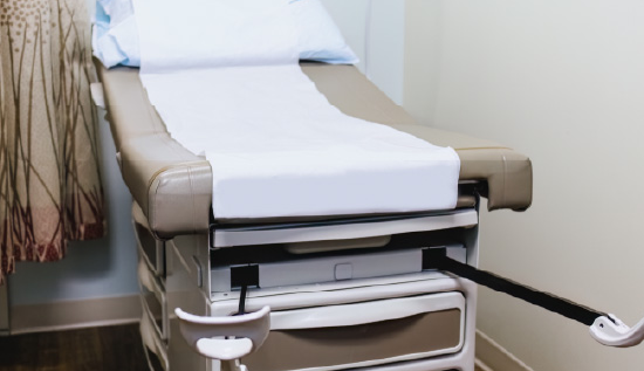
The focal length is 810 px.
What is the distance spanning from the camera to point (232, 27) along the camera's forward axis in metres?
1.83

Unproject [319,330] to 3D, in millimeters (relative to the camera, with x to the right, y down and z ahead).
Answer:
(-4, 217, 1206)

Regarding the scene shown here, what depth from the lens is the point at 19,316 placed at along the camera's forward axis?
7.45 feet

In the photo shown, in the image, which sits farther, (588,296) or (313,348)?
(588,296)

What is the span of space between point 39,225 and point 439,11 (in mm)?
1203

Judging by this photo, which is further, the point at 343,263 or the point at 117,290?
the point at 117,290

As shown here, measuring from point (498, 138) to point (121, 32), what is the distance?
36.0 inches

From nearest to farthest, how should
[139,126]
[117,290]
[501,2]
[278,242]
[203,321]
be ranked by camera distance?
[203,321], [278,242], [139,126], [501,2], [117,290]

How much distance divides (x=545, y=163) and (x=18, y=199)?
4.19 feet

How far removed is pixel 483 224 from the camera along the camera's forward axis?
2.05 m

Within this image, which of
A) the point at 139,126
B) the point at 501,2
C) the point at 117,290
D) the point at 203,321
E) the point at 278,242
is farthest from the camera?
the point at 117,290

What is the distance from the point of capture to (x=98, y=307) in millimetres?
2331

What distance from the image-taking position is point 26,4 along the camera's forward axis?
194 centimetres

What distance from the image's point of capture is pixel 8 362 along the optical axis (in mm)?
2066

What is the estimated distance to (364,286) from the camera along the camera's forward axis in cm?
124

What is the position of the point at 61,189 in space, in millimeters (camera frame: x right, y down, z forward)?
(-667, 9, 2075)

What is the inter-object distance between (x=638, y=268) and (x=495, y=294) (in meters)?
0.55

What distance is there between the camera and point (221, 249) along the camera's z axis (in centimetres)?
123

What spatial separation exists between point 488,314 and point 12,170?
1.25 meters

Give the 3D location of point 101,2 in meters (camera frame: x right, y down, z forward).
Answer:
(-0.53, -0.44, 1.96)

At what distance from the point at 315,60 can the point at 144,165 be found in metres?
0.85

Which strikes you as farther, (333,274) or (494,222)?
(494,222)

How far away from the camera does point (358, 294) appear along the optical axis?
4.02ft
